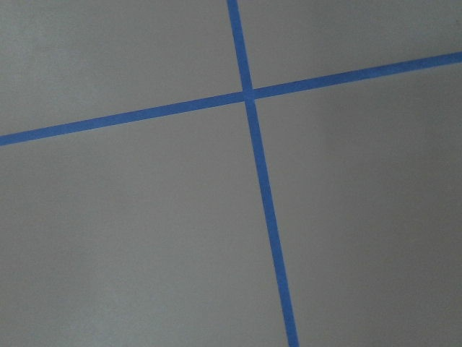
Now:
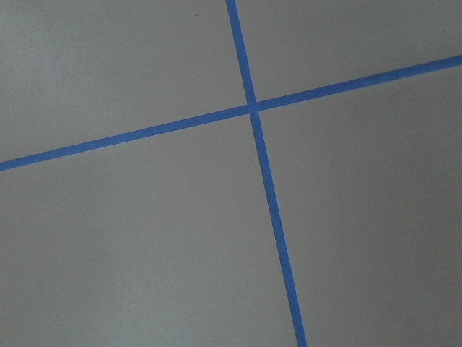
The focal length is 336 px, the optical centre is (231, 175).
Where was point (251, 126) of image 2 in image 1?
[247, 115]
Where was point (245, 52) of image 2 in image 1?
[243, 33]
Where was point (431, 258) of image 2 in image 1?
[435, 265]
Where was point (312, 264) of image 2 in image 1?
[308, 270]
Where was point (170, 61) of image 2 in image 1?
[159, 39]
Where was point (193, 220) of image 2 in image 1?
[177, 218]
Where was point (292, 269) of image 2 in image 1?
[286, 274]
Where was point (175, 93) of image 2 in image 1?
[163, 75]
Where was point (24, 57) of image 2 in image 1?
out of view
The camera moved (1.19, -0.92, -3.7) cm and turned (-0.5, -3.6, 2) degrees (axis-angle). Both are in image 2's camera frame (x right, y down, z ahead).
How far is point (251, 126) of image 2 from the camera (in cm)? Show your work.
In image 1: (247, 115)
Lens distortion: small
Corrected for the turn = (247, 115) rotated by (0.5, 3.6, -2) degrees = (266, 111)
Parallax in x = 266 - 251 = 15 px
Pixels from centre = 266 - 231 = 35 px
Depth = (focal length · move right - pixels from centre · move ahead) / parallax = (336 · 1.19 - 35 · (-3.7)) / 15 = (399.84 - (-129.5)) / 15 = 529.34 / 15 = 35.3 cm
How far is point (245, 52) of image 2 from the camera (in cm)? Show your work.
In image 1: (243, 33)
Lens distortion: small
Corrected for the turn = (243, 33) rotated by (0.5, 3.6, -2) degrees = (259, 28)
Parallax in y = 28 - 52 = -24 px
Pixels from centre = 28 - 175 = -147 px
Depth = (focal length · move down - pixels from centre · move ahead) / parallax = (336 · (-0.92) - (-147) · (-3.7)) / (-24) = (-309.12 - 543.9) / (-24) = -853.02 / (-24) = 35.5 cm
